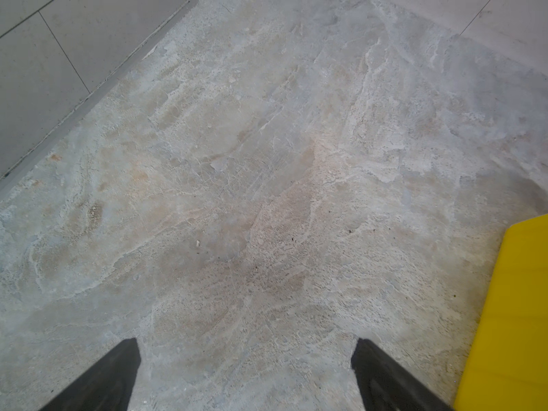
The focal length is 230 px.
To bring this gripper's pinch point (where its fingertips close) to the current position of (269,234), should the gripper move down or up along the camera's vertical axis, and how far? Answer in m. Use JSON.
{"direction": "up", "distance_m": 0.028}

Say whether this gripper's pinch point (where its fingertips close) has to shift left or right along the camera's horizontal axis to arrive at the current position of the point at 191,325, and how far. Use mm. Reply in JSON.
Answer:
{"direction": "left", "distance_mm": 55}

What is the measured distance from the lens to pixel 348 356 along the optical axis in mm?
192

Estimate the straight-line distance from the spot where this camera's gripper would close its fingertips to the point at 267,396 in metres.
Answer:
0.112

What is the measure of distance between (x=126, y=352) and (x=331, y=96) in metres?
0.299

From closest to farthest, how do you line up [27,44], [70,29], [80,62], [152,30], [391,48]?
1. [27,44]
2. [70,29]
3. [80,62]
4. [152,30]
5. [391,48]

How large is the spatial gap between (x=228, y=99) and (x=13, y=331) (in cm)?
26.7

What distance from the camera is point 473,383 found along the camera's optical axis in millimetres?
191

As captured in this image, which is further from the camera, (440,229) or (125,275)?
(440,229)

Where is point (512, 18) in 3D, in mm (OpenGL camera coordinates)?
(336, 249, -378)

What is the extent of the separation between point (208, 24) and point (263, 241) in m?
0.274

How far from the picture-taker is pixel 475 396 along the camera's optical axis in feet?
0.606

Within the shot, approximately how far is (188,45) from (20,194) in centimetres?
23.0

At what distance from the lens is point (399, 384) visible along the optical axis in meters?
0.077

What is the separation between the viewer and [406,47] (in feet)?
1.150

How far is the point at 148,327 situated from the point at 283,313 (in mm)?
108

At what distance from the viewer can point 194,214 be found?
20.6cm

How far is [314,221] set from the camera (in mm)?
228

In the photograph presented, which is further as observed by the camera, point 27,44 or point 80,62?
point 80,62

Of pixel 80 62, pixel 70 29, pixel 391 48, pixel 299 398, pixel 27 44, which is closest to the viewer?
pixel 299 398

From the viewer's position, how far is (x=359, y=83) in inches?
12.08

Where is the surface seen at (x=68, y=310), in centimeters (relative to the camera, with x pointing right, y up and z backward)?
(-15.9, -7.6, -16.0)

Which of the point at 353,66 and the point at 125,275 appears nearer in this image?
the point at 125,275

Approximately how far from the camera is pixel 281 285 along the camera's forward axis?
200 mm

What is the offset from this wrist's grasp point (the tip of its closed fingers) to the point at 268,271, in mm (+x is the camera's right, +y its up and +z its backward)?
(5, -1, -110)

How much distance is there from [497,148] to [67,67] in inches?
20.09

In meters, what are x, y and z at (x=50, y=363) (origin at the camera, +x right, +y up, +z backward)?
(-0.162, -0.107, -0.146)
